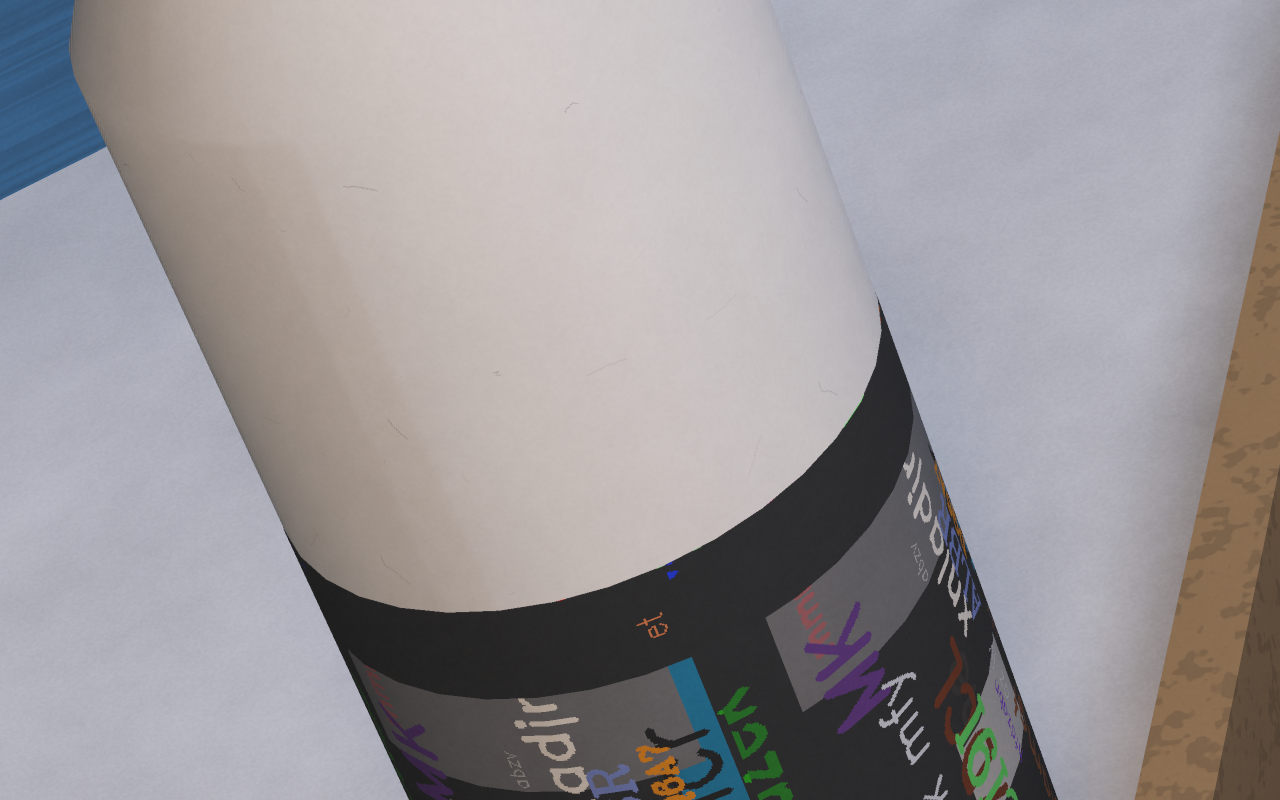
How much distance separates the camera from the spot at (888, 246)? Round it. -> About 95 cm.
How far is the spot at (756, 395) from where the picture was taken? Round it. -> The spot at (756, 395) sits about 62 cm away.
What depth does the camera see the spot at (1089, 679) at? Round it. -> The spot at (1089, 679) sits about 83 cm away.
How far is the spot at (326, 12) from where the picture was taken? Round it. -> It's 58 cm away.
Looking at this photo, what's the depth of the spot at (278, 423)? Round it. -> The depth is 63 cm.
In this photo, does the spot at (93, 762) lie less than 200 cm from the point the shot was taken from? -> yes
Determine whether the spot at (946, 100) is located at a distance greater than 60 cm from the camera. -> yes
